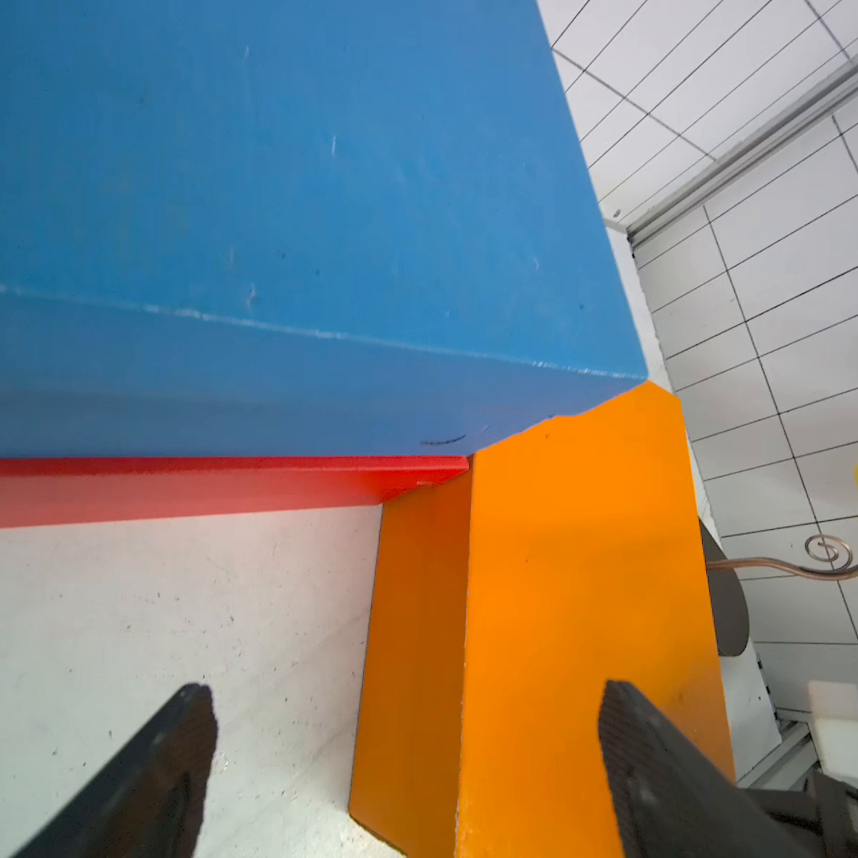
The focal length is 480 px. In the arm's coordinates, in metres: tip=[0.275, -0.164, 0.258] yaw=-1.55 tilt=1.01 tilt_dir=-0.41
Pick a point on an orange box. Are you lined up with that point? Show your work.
Orange box: at (576, 595)
Where the gripper would land if lowered vertically: (157, 668)
Gap right in the image: about 0.226 m
Gap up in the image: about 0.039 m
Image right, in the arm's axes = (cos(yaw), sin(yaw)) = (cos(-1.55), sin(-1.55)) = (0.021, -1.000)
Image up, in the arm's axes = (-sin(yaw), cos(yaw)) = (1.000, 0.021)
Move = gap right * image right + gap up * image up = 0.226 * (0.021, -1.000) + 0.039 * (1.000, 0.021) = (0.044, -0.225) m
Goal = tip + move = (0.275, -0.164) + (0.044, -0.225) = (0.319, -0.389) m
Length of the move = sqrt(0.044^2 + (-0.225)^2) = 0.229 m
Lined up (within 0.02 m)? 0.229 >= 0.02, so no
